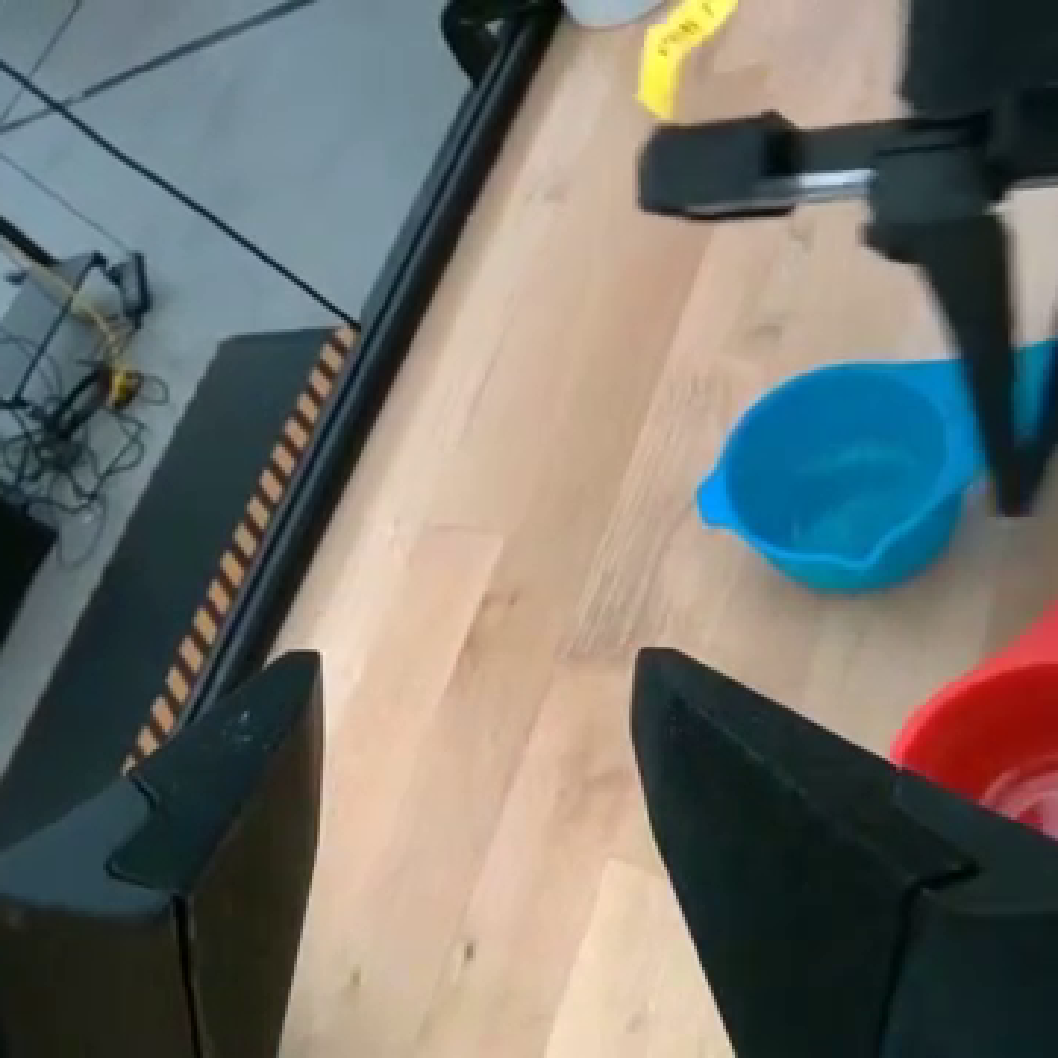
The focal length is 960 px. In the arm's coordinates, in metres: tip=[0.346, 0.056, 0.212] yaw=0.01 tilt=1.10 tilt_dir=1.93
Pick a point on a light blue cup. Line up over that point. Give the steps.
Light blue cup: at (827, 486)
Spot straight below the gripper: (887, 1018)
Error right in the image ~ 0.031 m (measured parallel to the ground, though from here the point appears left of the landing spot)
Error up in the image ~ 0.166 m
Image right, in the arm's axes = (cos(yaw), sin(yaw)) = (cos(0.01), sin(0.01)) = (1.000, 0.010)
Image up, in the arm's axes = (-sin(yaw), cos(yaw)) = (-0.010, 1.000)
Move = error right * image right + error up * image up = 0.031 * (1.000, 0.010) + 0.166 * (-0.010, 1.000) = (0.029, 0.166) m
Goal = tip + move = (0.346, 0.056) + (0.029, 0.166) = (0.375, 0.222) m
Length of the move = sqrt(0.029**2 + 0.166**2) = 0.169 m
Lined up to begin with (within 0.02 m)? 0.169 >= 0.02, so no
